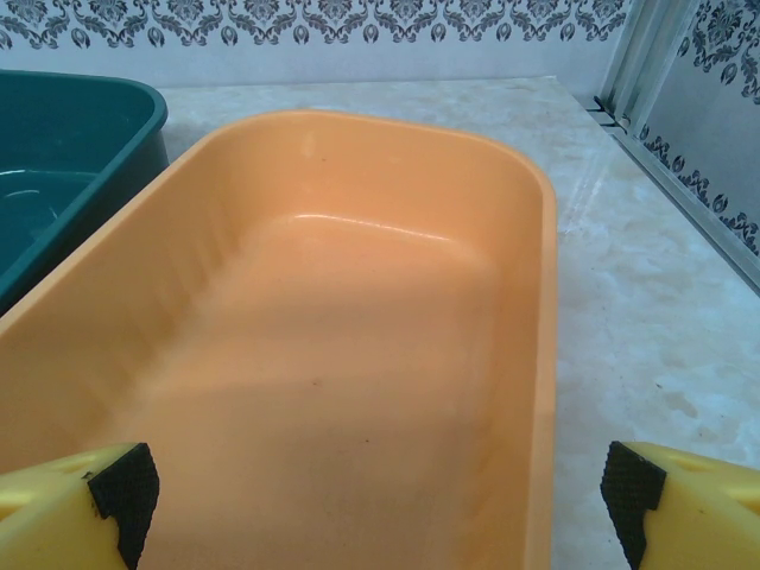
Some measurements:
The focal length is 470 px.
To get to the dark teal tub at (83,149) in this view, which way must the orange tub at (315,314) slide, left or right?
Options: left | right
left
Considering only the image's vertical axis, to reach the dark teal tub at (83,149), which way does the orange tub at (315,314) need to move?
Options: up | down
up
